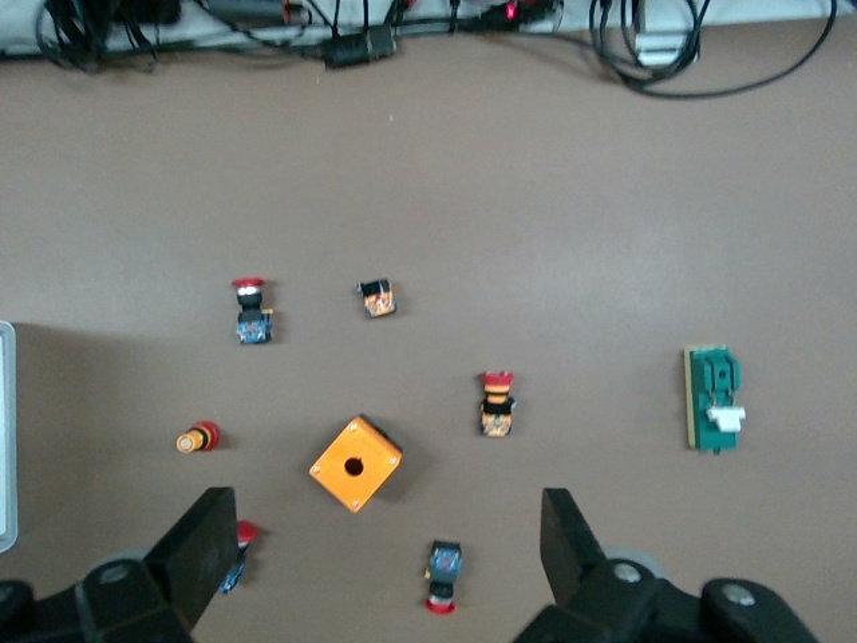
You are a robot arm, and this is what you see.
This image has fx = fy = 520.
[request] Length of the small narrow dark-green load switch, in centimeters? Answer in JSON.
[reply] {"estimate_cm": 12.4}
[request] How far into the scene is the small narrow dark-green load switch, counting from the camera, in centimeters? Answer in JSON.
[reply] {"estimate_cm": 59.0}
